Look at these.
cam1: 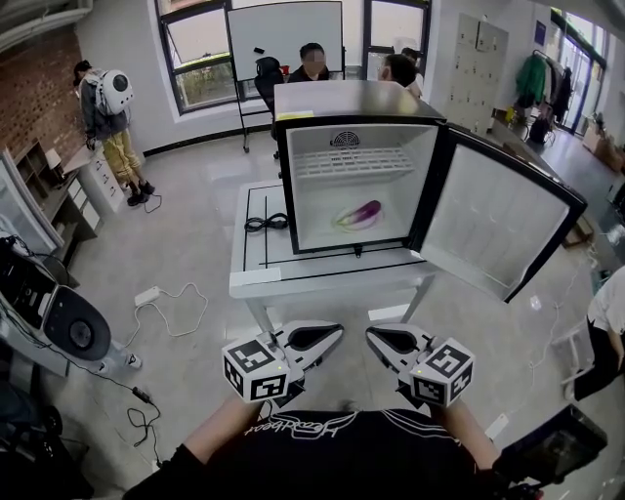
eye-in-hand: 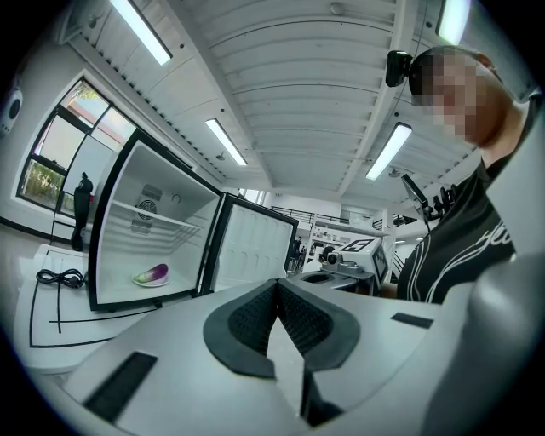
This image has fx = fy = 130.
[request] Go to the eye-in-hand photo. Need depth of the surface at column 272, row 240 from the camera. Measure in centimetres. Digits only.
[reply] 64
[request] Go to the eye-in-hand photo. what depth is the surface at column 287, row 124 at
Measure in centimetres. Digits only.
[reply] 184
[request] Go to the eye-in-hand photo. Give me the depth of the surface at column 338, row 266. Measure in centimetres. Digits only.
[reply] 19
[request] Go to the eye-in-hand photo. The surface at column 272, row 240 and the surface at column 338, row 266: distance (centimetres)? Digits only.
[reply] 47
